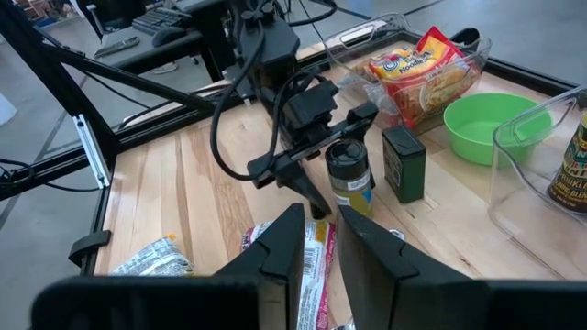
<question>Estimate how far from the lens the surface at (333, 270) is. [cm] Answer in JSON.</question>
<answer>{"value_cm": 33.0}</answer>
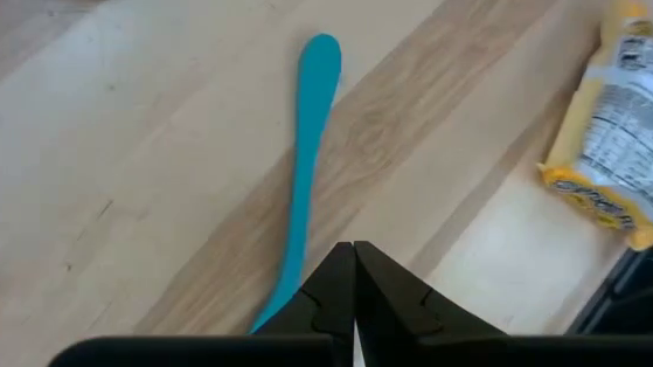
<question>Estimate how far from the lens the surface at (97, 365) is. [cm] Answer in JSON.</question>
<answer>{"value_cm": 3.4}</answer>
